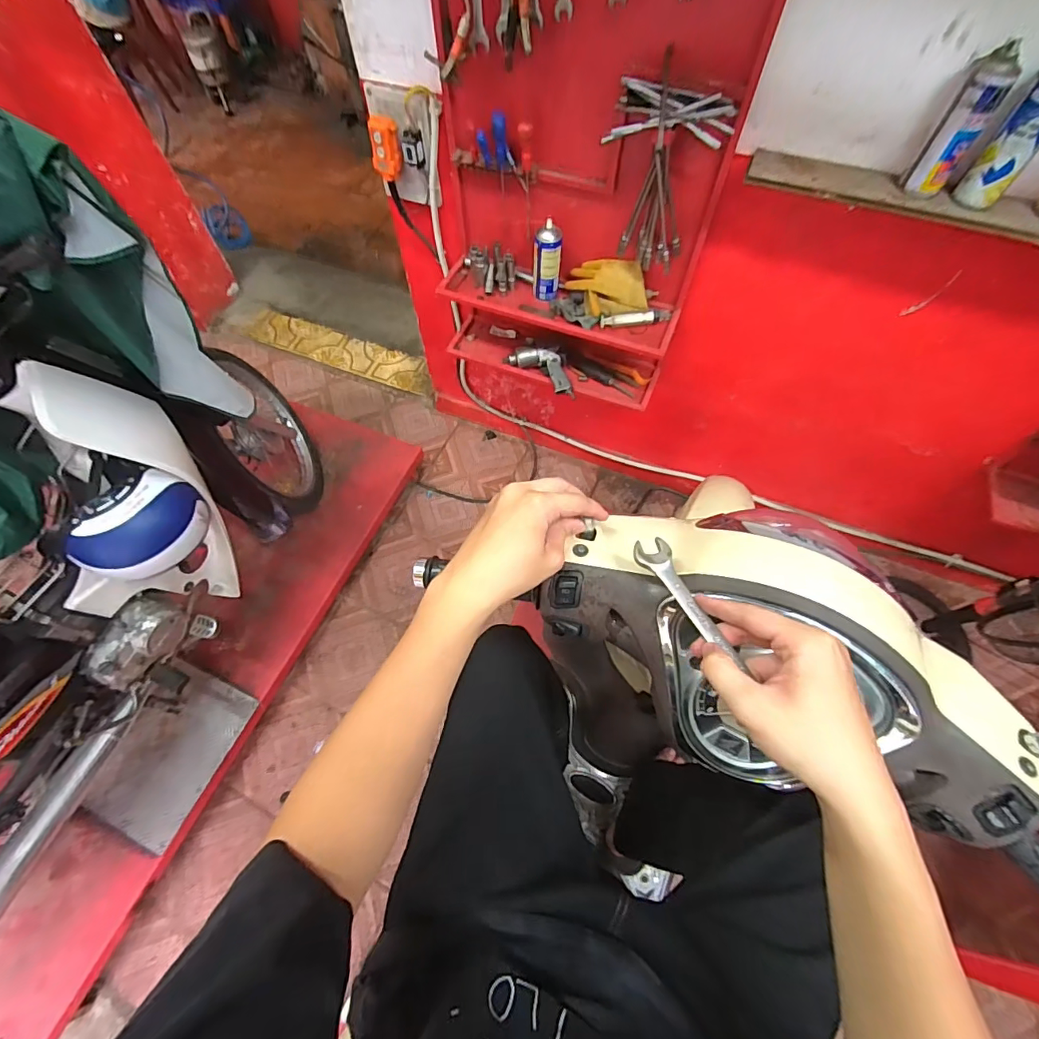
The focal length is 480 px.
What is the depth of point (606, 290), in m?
1.102
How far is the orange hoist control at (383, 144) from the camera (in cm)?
109.1
